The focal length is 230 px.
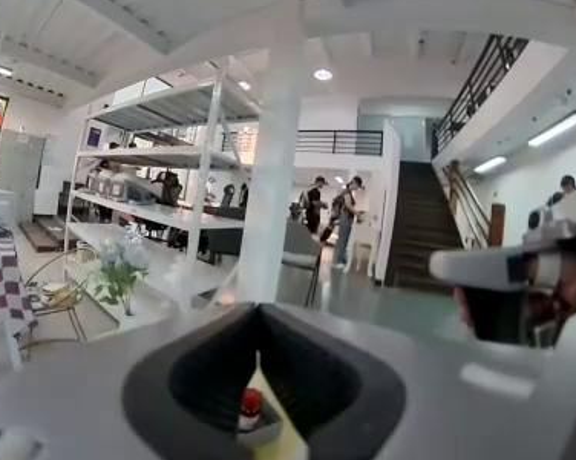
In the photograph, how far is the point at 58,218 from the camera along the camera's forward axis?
3399 millimetres

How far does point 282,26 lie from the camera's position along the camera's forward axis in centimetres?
138.1

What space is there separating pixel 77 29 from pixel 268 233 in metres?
3.161

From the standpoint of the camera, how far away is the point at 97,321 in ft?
5.046

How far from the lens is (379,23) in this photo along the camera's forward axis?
128.4cm

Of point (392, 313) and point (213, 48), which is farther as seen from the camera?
point (392, 313)

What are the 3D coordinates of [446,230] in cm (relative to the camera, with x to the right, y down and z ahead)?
(288.3, 9.6, 393.9)

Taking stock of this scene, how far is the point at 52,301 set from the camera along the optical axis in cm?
84.6

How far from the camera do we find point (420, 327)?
2073 mm

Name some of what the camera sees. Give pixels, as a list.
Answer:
- red-capped bottle (250, 407)

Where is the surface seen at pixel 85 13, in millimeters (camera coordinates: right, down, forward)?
(-2012, -2145, 1146)

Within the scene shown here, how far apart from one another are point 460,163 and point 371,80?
3854 mm

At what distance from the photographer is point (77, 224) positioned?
1935 millimetres

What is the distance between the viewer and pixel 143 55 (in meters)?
2.002

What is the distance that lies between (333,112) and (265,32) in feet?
20.458

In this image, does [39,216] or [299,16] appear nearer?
[299,16]

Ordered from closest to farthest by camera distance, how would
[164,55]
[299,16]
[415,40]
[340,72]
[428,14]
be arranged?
[428,14], [299,16], [164,55], [415,40], [340,72]

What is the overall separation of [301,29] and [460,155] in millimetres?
4255
